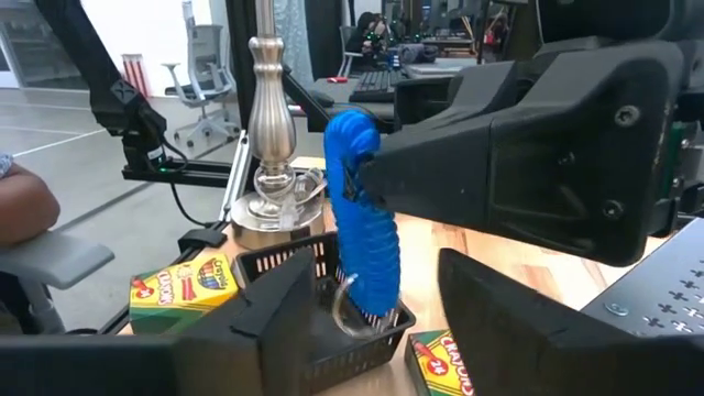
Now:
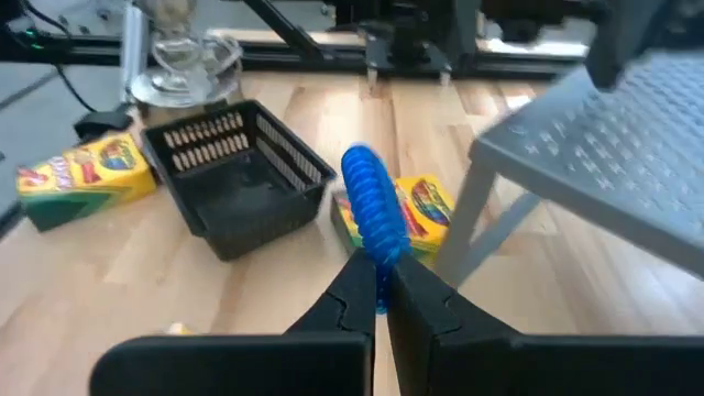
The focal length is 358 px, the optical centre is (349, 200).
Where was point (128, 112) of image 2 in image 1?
[223, 230]
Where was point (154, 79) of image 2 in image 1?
[251, 205]
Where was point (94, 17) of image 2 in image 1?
[199, 134]
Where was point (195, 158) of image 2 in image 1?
hidden
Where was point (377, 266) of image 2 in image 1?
on the gripper
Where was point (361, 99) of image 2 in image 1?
[434, 231]
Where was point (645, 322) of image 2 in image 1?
out of view
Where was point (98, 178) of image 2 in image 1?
[194, 296]
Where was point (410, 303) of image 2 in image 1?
on the gripper
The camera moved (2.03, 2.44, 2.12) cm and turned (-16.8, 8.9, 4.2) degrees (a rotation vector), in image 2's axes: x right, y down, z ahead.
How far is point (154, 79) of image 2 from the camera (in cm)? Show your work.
Same point in image 1: (251, 205)
Lens distortion: small
With the camera's turn undone = (251, 205) rotated by (16.8, -8.9, -4.2) degrees = (179, 105)
Disparity in y = 105 - 79 = 26 px
Pixels from centre = 105 - 200 = -95 px
Depth = (focal length * move down - pixels from centre * move ahead) / disparity = (358 * 2.44 - (-95) * 2.12) / 26 = (873.52 - (-201.4)) / 26 = 1074.92 / 26 = 41.3 cm
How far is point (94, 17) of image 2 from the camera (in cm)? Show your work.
Same point in image 1: (199, 134)
Lens distortion: small
With the camera's turn undone = (199, 134) rotated by (16.8, -8.9, -4.2) degrees = (97, 20)
Disparity in x = 97 - 94 = 3 px, too small to triangulate
Depth by eye: about 251.0 cm
